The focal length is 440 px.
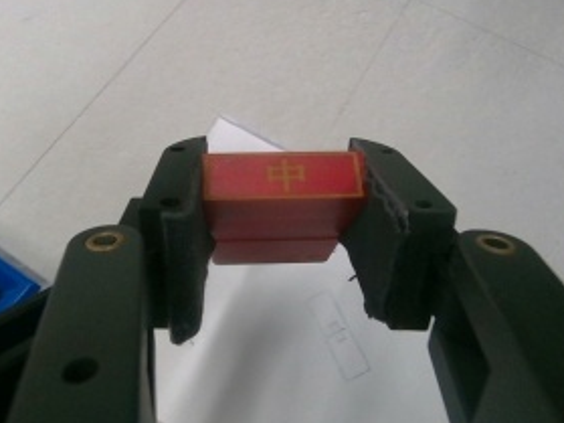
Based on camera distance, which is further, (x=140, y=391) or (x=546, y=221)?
(x=546, y=221)

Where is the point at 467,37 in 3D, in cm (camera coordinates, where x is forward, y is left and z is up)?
(21.6, -8.8, 8.3)

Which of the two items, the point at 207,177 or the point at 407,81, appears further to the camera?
the point at 407,81

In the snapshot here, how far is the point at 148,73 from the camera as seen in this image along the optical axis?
0.187 meters

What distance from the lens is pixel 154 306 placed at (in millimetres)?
83

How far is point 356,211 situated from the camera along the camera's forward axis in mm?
104

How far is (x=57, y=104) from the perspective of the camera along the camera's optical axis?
0.176 meters

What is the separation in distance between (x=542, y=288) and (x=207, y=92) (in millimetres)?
151

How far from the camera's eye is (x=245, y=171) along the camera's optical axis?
0.099 metres

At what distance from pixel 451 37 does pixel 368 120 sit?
6.7cm

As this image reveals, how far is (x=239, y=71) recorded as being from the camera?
0.193 m

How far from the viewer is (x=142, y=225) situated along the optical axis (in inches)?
3.16

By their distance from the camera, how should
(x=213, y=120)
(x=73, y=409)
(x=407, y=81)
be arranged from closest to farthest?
1. (x=73, y=409)
2. (x=213, y=120)
3. (x=407, y=81)

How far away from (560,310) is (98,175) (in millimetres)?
152

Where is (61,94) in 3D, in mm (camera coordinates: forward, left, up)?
(178, 93, 50)

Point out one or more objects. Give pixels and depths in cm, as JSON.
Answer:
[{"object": "red stamp", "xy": [284, 205], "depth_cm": 9.9}]

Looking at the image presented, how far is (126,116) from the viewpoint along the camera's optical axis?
177mm

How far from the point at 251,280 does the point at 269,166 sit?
66 mm
